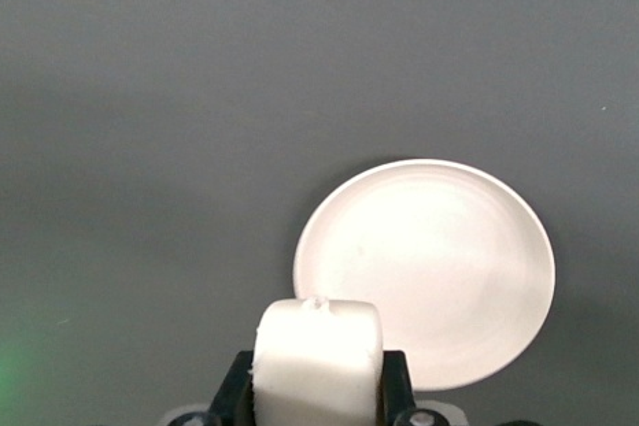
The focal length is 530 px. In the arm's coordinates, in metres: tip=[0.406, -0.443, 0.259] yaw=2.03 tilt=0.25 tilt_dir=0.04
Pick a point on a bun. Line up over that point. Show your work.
Bun: at (318, 410)
Going straight down, the gripper lands at: (321, 403)
Gap right in the image ≈ 0.003 m
Gap up in the image ≈ 0.015 m
Image right, in the arm's axes = (cos(yaw), sin(yaw)) = (cos(2.03), sin(2.03)) = (-0.443, 0.896)
Image up, in the arm's axes = (-sin(yaw), cos(yaw)) = (-0.896, -0.443)
Move = gap right × image right + gap up × image up = 0.003 × (-0.443, 0.896) + 0.015 × (-0.896, -0.443) = (-0.015, -0.004) m
Target = tip + move = (0.406, -0.443) + (-0.015, -0.004) = (0.391, -0.447) m
Length of the move = √((-0.015)² + (-0.004)²) = 0.016 m
Lined up before moving (within 0.02 m)? 0.016 < 0.02, so yes
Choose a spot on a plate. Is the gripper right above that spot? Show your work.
Plate: at (433, 266)
Going straight down, the gripper lands at: (321, 403)
Gap right in the image ≈ 0.045 m
Gap up in the image ≈ -0.070 m, after correcting for the viewing angle (in raw pixels, the point is above the landing spot)
Image right, in the arm's axes = (cos(yaw), sin(yaw)) = (cos(2.03), sin(2.03)) = (-0.443, 0.896)
Image up, in the arm's axes = (-sin(yaw), cos(yaw)) = (-0.896, -0.443)
Move = gap right × image right + gap up × image up = 0.045 × (-0.443, 0.896) + (-0.070) × (-0.896, -0.443) = (0.043, 0.071) m
Target = tip + move = (0.406, -0.443) + (0.043, 0.071) = (0.449, -0.372) m
Length of the move = √(0.043² + 0.071²) = 0.083 m
Lined up (within 0.02 m)? 0.083 ≥ 0.02, so no
